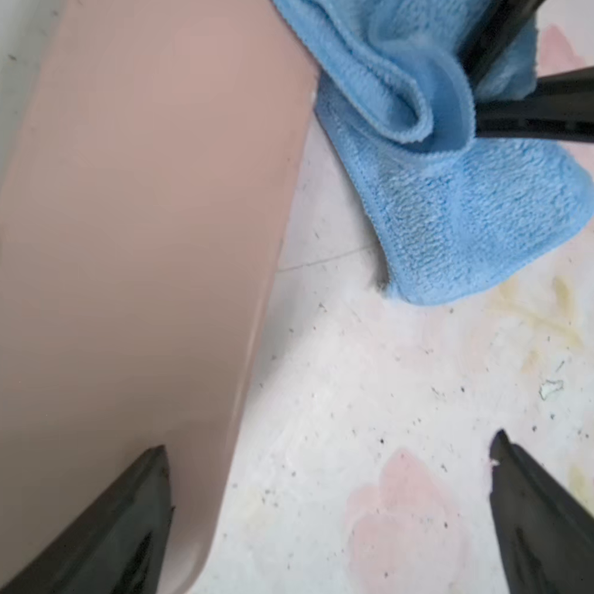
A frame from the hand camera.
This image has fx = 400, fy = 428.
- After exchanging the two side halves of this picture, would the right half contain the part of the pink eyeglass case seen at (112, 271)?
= yes
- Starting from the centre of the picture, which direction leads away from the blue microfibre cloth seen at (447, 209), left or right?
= left
